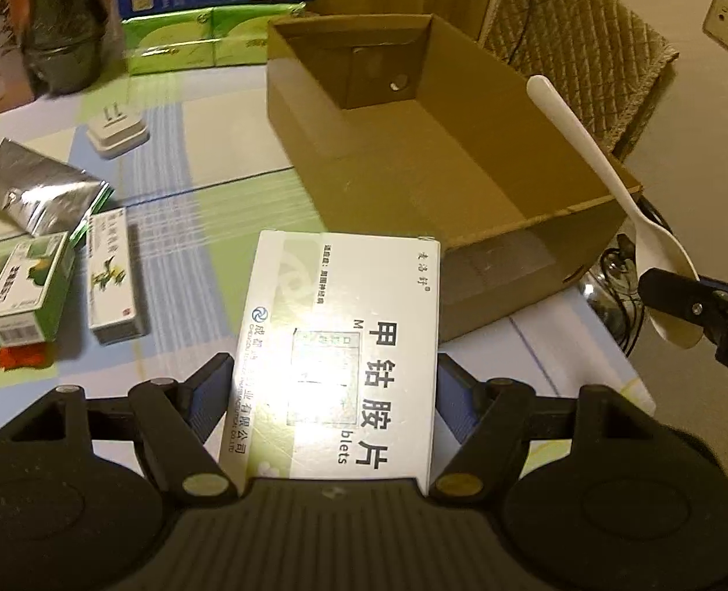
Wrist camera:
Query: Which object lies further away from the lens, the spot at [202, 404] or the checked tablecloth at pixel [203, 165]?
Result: the checked tablecloth at pixel [203, 165]
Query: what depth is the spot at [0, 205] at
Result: about 11.8 inches
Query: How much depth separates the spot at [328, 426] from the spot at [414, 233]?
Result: about 4.4 inches
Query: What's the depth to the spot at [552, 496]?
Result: about 2.3 inches
